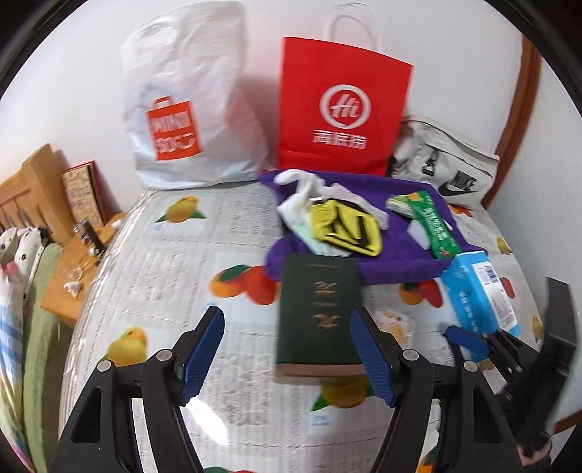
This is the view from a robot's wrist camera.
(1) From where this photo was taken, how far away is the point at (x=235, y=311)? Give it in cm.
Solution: I'd estimate 24.3 centimetres.
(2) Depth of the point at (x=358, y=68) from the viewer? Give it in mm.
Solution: 258 millimetres from the camera.
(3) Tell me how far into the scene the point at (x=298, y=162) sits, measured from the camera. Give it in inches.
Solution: That's 16.3 inches.
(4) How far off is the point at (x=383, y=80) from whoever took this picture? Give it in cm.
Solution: Somewhere near 27.0 centimetres.
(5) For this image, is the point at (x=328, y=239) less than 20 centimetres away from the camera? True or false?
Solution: false
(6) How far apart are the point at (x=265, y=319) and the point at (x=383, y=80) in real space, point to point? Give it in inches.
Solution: That's roughly 16.3 inches.
